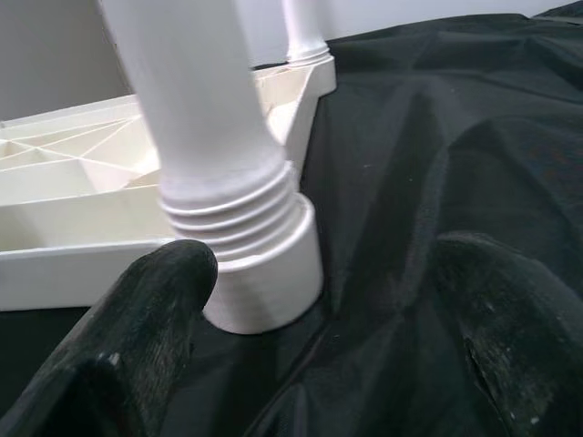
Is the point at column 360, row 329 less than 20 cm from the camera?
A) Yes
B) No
A) Yes
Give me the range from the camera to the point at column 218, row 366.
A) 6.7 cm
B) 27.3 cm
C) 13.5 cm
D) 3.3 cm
C) 13.5 cm
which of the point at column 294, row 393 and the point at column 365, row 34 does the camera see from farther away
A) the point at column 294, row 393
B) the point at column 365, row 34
B) the point at column 365, row 34
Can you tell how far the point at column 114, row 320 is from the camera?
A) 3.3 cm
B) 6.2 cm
B) 6.2 cm
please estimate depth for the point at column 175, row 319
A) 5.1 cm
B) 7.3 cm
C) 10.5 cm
B) 7.3 cm
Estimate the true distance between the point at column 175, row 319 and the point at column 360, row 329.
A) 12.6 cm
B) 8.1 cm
B) 8.1 cm
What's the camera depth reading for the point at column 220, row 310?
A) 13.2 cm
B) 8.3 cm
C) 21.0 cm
A) 13.2 cm
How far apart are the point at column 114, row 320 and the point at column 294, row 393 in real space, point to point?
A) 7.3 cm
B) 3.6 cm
A) 7.3 cm
